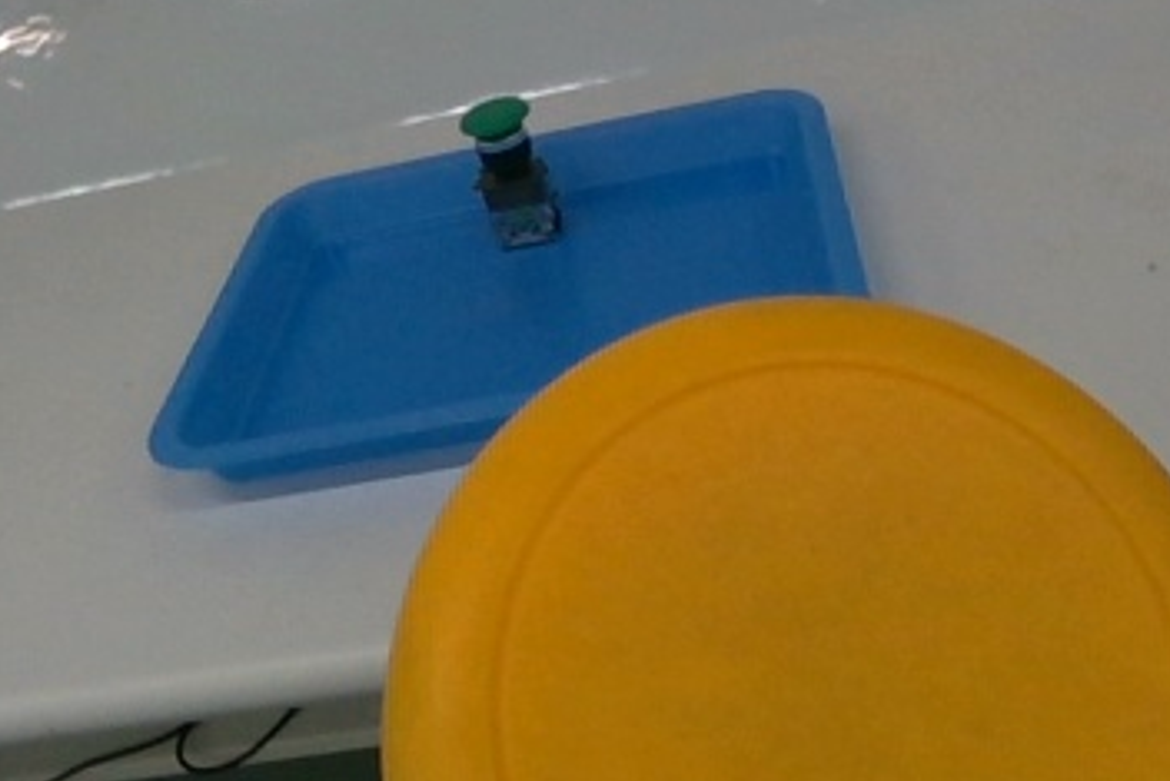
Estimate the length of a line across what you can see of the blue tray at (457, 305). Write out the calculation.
Real span ≈ 33.6 cm
Edges: (183, 370), (850, 214)
Span in the image = √((850 − 183)² + (370 − 214)²) = 685 px
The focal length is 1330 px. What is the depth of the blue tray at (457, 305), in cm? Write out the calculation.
Depth = focal length × real span / span in the image = 1330 × 33.6 / 685 = 65.2 cm
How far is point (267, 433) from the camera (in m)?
0.647
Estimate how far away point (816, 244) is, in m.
0.645
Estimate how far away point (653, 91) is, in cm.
89.3
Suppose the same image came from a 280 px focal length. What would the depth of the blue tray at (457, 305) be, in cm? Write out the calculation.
Depth = focal length × real span / span in the image = 280 × 33.6 / 685 = 13.7 cm
